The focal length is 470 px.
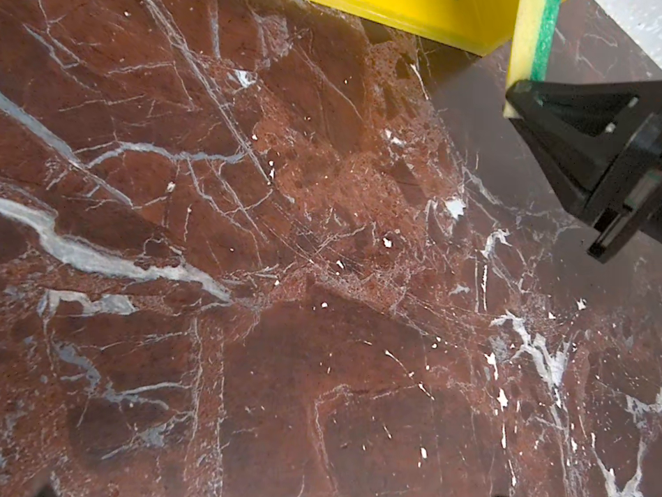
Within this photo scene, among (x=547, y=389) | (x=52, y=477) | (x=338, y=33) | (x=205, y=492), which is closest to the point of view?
(x=52, y=477)

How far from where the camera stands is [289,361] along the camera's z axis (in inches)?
9.06

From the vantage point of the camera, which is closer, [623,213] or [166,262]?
[166,262]

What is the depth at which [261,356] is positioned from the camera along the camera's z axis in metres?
0.221

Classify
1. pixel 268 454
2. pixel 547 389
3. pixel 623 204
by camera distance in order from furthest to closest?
1. pixel 547 389
2. pixel 623 204
3. pixel 268 454

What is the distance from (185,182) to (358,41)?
0.172 meters

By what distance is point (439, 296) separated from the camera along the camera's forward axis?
1.028 ft

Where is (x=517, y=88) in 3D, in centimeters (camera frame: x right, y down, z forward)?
(11.2, -9.1, 31.0)

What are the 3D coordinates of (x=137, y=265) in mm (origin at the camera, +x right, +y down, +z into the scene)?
(-85, 7, 193)

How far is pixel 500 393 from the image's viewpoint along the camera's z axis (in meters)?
0.327

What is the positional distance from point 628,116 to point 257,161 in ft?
0.652

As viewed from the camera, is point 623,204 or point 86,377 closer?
point 86,377

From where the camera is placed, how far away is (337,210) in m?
0.276

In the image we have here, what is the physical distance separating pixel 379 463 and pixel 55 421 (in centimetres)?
16.2

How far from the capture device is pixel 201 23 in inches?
9.74

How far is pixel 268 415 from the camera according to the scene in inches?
8.49

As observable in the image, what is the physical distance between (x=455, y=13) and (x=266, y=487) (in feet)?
1.159

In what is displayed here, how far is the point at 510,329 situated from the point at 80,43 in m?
0.316

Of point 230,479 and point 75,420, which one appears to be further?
point 230,479

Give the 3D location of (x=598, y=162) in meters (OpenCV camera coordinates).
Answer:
(0.135, -0.041, 0.266)

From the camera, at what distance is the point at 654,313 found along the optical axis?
51.0 centimetres

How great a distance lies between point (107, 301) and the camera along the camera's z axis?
0.182 meters

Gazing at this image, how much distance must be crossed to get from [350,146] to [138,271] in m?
0.155
